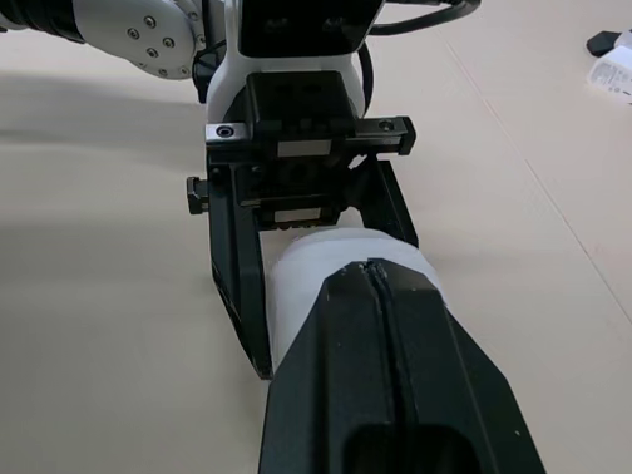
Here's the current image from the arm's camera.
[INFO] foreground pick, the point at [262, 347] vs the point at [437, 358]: point at [437, 358]
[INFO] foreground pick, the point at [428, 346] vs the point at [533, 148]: point at [428, 346]
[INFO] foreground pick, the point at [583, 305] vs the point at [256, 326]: point at [256, 326]
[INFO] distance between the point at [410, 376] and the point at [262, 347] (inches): 4
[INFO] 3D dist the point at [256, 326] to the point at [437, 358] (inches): 4
